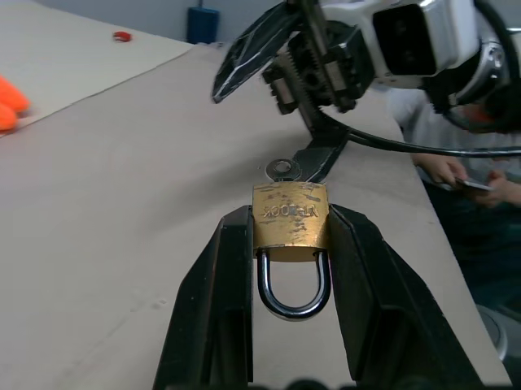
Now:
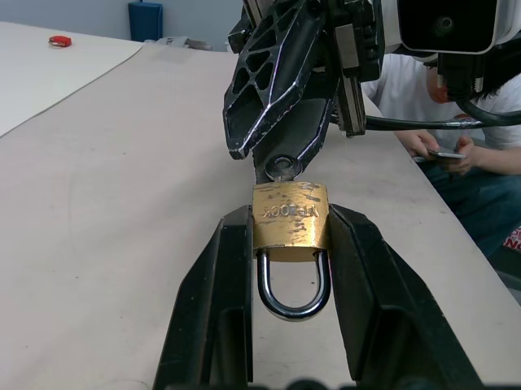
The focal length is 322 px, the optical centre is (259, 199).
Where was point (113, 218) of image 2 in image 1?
[137, 185]
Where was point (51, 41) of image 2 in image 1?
[114, 36]
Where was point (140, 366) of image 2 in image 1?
[135, 296]
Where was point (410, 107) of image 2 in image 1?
[445, 136]
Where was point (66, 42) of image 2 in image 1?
[127, 38]
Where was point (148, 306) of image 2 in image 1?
[150, 255]
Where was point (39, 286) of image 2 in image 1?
[71, 226]
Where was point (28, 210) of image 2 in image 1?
[72, 169]
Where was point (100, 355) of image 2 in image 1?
[107, 282]
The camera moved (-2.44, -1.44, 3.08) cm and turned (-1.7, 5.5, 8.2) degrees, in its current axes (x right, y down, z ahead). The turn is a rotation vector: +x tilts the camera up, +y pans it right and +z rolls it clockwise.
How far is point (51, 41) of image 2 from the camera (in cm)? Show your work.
Same point in image 1: (114, 36)
Lens distortion: small
With the camera's turn undone = (114, 36) rotated by (1.7, -5.5, -8.2) degrees = (48, 41)
Disparity in x = 48 - 51 = -3 px, too small to triangulate
Estimated depth ≈ 51.5 cm
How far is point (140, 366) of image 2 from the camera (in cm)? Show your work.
Same point in image 1: (135, 296)
Lens distortion: small
With the camera's turn undone = (135, 296) rotated by (1.7, -5.5, -8.2) degrees = (115, 309)
Disparity in y = 309 - 366 = -57 px
Pixels from centre = 309 - 199 = 110 px
Depth = (focal length · move down - pixels from centre · move ahead) / disparity = (322 · (-1.44) - 110 · 3.08) / (-57) = (-463.68 - 338.8) / (-57) = -802.48 / (-57) = 14.1 cm
